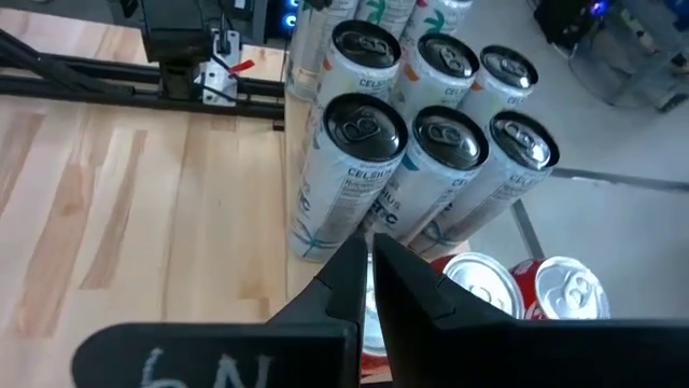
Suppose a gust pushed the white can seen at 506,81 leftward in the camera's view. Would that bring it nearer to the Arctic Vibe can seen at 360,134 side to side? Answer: yes
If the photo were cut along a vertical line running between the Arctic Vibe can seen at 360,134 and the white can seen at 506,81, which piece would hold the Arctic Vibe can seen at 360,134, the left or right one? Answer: left
